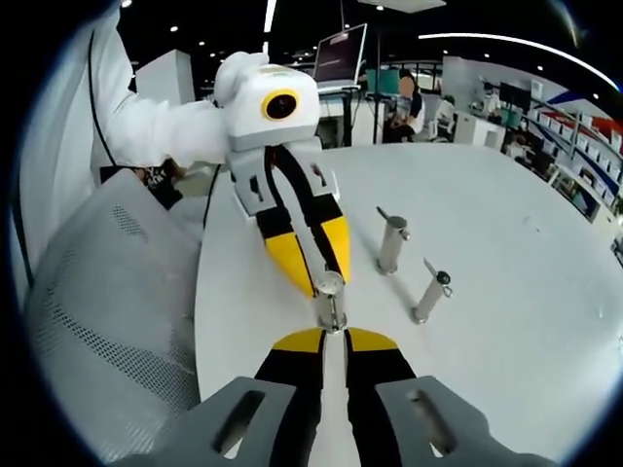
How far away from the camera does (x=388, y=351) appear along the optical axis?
78 millimetres

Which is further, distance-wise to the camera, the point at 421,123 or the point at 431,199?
the point at 421,123

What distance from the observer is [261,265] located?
0.23m

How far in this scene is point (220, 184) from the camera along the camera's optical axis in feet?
1.36

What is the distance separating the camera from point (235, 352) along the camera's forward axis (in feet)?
0.50

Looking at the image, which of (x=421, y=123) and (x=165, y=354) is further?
(x=421, y=123)

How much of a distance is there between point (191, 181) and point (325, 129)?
1.87 meters

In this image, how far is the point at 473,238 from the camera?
0.25 meters

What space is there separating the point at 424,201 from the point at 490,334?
24.0 centimetres

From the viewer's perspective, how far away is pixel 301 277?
134 millimetres

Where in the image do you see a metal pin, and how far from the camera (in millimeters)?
(330, 297), 129 millimeters

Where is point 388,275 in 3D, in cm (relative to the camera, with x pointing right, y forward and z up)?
(6.9, 21.4, -4.1)

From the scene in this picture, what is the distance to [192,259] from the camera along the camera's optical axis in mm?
244

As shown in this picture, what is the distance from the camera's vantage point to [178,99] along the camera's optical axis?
2478 millimetres

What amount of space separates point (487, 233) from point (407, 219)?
0.468 ft

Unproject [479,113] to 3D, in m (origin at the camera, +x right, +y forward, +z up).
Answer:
(3.207, 2.778, 2.584)

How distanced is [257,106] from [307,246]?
173mm

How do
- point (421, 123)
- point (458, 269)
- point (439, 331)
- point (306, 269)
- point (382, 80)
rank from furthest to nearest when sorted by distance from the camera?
point (421, 123), point (382, 80), point (458, 269), point (439, 331), point (306, 269)
